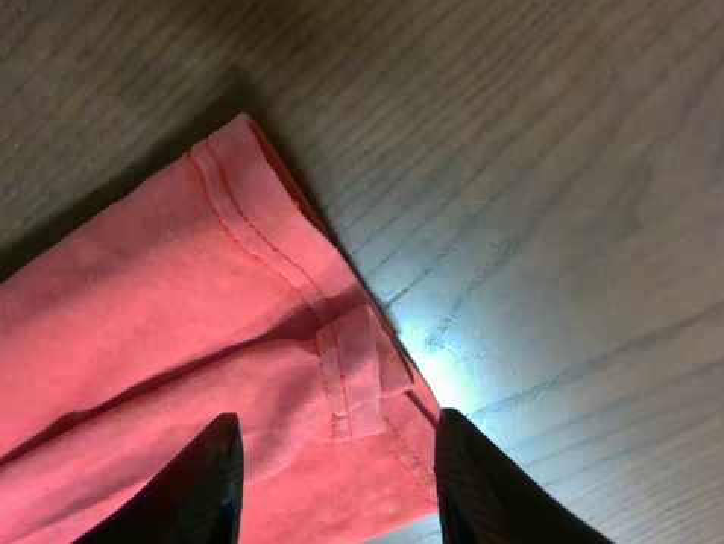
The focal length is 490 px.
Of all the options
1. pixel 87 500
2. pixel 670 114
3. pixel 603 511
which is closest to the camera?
pixel 670 114

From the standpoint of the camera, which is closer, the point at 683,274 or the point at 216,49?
the point at 216,49

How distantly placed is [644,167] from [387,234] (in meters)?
0.085

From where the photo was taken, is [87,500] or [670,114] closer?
[670,114]

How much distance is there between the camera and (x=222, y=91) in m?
0.140

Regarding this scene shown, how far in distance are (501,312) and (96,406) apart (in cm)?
14.8

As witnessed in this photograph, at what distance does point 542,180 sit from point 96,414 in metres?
0.173

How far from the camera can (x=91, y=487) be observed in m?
0.177

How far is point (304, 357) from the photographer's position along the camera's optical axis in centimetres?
16.6

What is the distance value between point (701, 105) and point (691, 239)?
45 mm

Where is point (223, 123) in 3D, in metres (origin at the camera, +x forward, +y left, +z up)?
(0.144, 0.041, 0.044)

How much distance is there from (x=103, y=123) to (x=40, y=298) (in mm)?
60

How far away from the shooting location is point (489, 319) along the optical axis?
0.587 ft

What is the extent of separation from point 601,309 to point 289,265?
0.114 meters

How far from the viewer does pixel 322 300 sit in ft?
0.534

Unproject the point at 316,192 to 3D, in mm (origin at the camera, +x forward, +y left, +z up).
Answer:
(155, 15, 25)

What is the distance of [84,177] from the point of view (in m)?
0.145

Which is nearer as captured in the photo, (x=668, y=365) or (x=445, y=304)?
(x=445, y=304)

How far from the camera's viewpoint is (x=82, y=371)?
0.163m

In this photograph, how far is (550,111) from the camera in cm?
15.3

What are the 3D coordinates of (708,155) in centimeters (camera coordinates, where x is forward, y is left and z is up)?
(16.4, -11.1, 3.8)

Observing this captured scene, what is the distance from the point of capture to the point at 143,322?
158mm

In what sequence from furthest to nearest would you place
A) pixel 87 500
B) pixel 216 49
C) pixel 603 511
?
pixel 603 511
pixel 87 500
pixel 216 49
